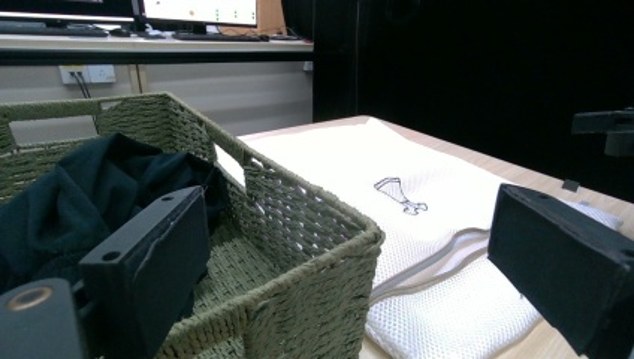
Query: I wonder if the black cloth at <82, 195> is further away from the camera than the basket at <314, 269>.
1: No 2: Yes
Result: 2
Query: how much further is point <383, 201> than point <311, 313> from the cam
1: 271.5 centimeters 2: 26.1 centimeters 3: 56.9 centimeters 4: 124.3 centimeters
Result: 2
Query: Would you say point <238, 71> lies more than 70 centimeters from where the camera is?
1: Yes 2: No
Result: 1
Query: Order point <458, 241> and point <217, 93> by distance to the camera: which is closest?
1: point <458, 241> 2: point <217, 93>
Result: 1
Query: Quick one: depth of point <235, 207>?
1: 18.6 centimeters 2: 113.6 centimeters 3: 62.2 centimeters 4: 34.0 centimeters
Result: 4
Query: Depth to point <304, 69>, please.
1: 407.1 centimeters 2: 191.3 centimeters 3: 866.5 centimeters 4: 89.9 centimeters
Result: 2
